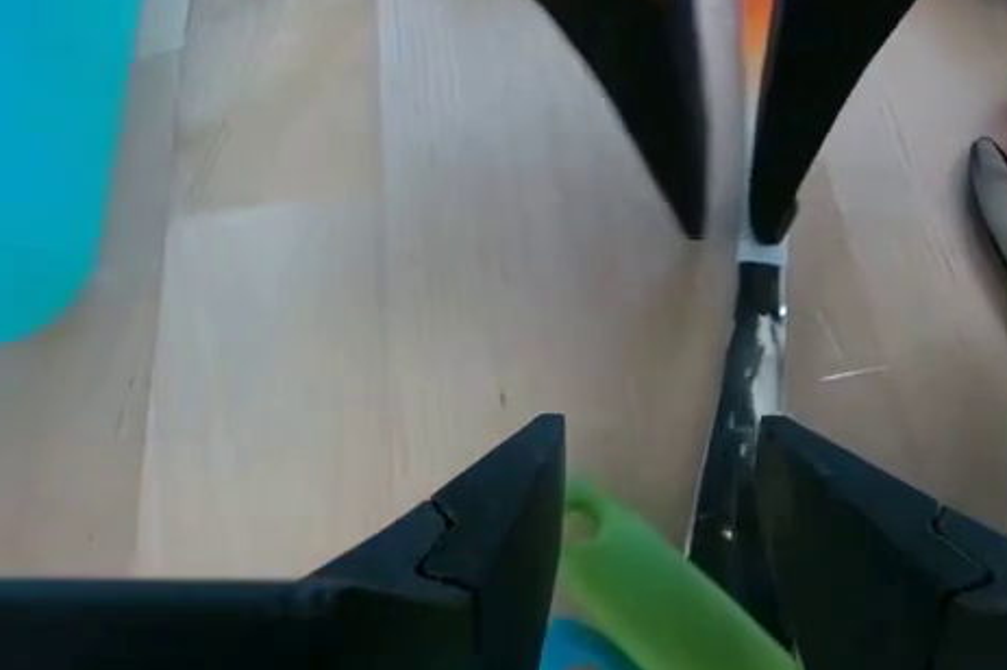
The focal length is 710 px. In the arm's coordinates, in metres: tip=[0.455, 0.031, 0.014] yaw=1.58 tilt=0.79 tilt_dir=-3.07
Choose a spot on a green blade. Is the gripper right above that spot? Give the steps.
Green blade: pixel (653, 586)
Spot straight below the gripper: (657, 474)
Error right in the image ≈ -0.001 m
Error up in the image ≈ -0.019 m
Image right, in the arm's axes = (cos(yaw), sin(yaw)) = (cos(1.58), sin(1.58)) = (-0.009, 1.000)
Image up, in the arm's axes = (-sin(yaw), cos(yaw)) = (-1.000, -0.009)
Move = error right * image right + error up * image up = -0.001 * (-0.009, 1.000) + (-0.019) * (-1.000, -0.009) = (0.019, -0.001) m
Target = tip + move = (0.455, 0.031) + (0.019, -0.001) = (0.474, 0.030) m
Length of the move = sqrt(0.019^2 + (-0.001)^2) = 0.019 m
Lined up (within 0.02 m)? 0.019 < 0.02, so yes
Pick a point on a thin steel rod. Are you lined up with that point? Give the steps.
Thin steel rod: pixel (738, 390)
Spot straight below the gripper: (657, 474)
Error right in the image ≈ 0.016 m
Error up in the image ≈ 0.015 m
Image right, in the arm's axes = (cos(yaw), sin(yaw)) = (cos(1.58), sin(1.58)) = (-0.009, 1.000)
Image up, in the arm's axes = (-sin(yaw), cos(yaw)) = (-1.000, -0.009)
Move = error right * image right + error up * image up = 0.016 * (-0.009, 1.000) + 0.015 * (-1.000, -0.009) = (-0.015, 0.016) m
Target = tip + move = (0.455, 0.031) + (-0.015, 0.016) = (0.440, 0.047) m
Length of the move = sqrt((-0.015)^2 + 0.016^2) = 0.022 m
Lined up (within 0.02 m)? 0.022 >= 0.02, so no
